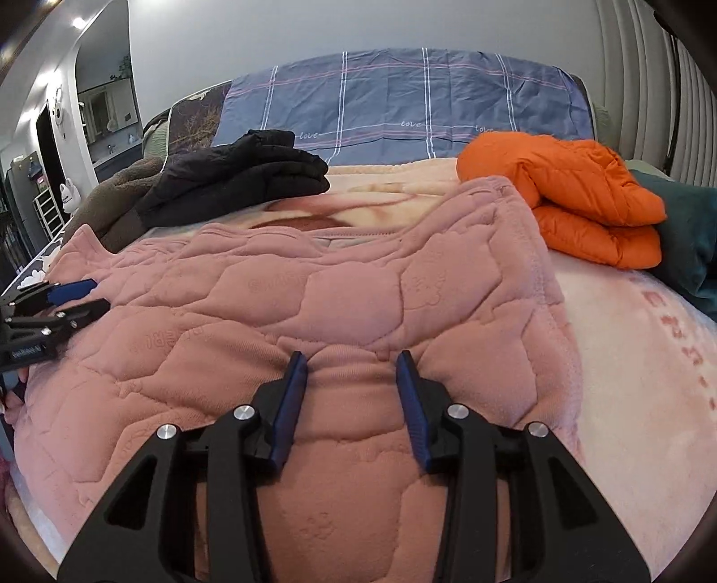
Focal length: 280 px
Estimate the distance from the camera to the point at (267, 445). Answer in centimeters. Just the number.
6.8
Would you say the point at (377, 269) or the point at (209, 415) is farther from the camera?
point at (377, 269)
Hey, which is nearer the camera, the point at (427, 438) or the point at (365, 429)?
point at (427, 438)
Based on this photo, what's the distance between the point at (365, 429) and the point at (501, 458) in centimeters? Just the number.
4.9
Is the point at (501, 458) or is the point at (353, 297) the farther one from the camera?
point at (353, 297)
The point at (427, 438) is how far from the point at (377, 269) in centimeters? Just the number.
10.0
